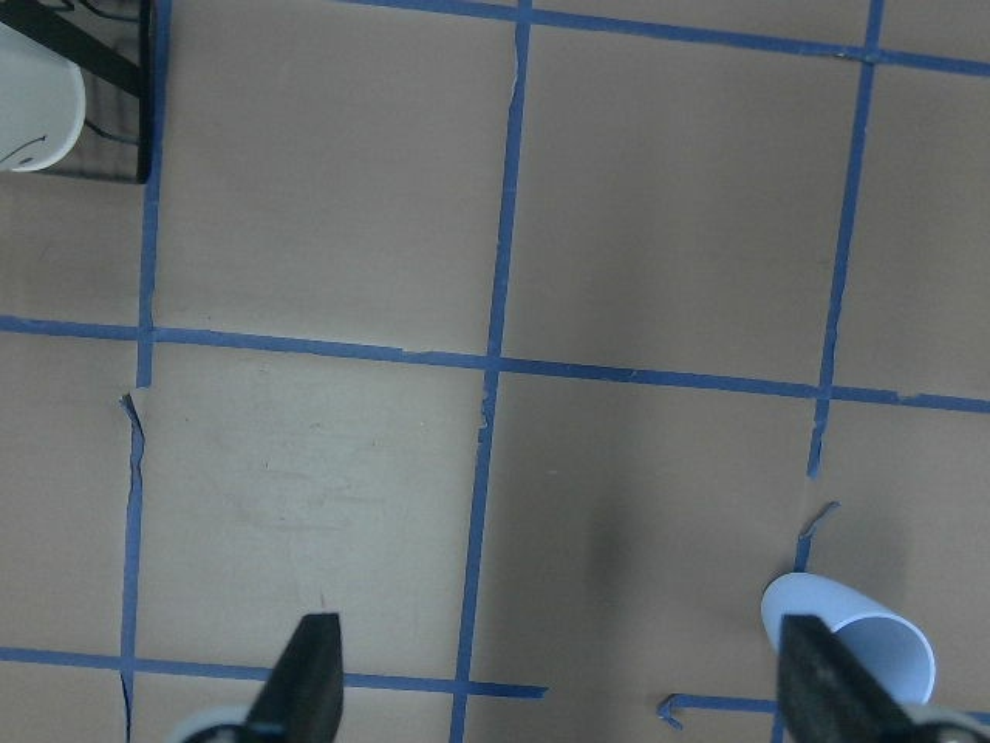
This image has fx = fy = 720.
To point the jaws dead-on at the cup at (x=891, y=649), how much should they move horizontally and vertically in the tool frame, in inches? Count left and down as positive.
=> [-9.5, 6.0]
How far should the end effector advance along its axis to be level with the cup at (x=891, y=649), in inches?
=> 11.3
